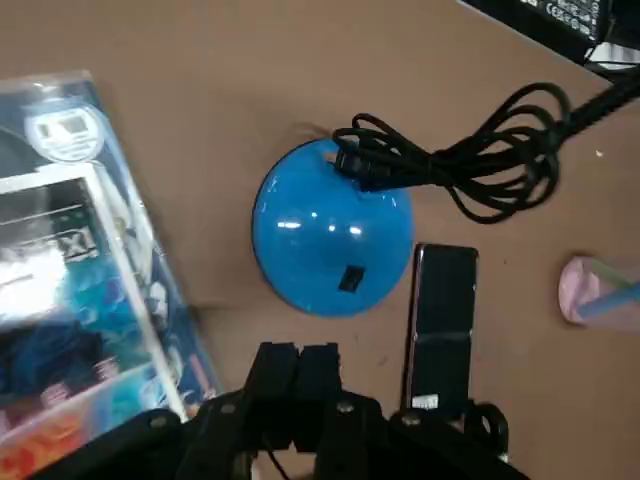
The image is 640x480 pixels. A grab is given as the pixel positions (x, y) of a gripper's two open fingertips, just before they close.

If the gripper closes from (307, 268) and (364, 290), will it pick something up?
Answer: Yes

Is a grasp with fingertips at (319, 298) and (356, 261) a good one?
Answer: No

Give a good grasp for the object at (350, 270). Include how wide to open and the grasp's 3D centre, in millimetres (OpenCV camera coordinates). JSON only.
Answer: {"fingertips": [[304, 264], [369, 289]], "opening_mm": 62, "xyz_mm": [12, 25, 292]}

